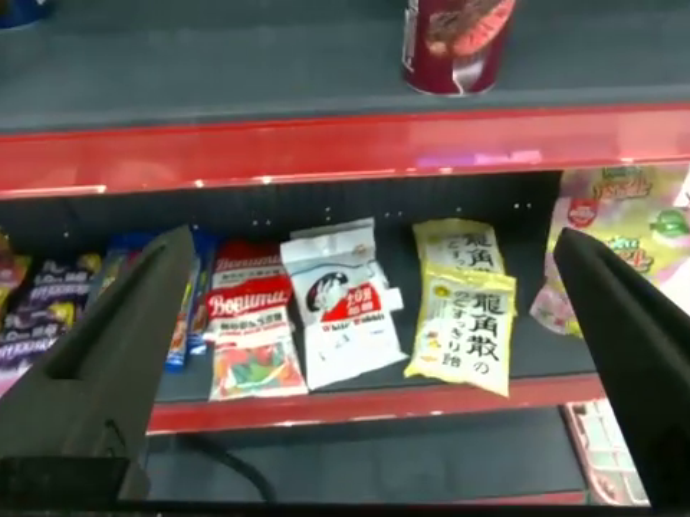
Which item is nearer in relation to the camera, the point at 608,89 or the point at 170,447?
the point at 608,89

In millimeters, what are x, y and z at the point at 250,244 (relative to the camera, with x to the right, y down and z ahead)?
(-154, -21, 773)

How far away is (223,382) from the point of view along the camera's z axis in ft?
2.030

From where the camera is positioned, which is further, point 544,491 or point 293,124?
point 544,491

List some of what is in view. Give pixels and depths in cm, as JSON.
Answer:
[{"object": "purple can", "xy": [456, 42], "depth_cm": 28.2}]

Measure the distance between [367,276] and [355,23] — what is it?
360mm

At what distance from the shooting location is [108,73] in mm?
344

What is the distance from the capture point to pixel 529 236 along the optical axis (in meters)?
0.781

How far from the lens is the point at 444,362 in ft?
2.028

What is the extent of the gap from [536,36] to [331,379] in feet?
1.467

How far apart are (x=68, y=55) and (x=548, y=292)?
1.979 ft

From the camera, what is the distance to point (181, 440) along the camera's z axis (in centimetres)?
95.7

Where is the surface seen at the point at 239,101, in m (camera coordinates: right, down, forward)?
(-0.069, -0.103, 0.310)

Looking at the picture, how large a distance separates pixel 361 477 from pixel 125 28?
837mm

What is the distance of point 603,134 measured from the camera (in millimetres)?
316

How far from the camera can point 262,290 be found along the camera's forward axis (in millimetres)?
668

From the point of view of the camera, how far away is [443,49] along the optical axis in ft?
0.945

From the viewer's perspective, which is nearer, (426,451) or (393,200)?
(393,200)
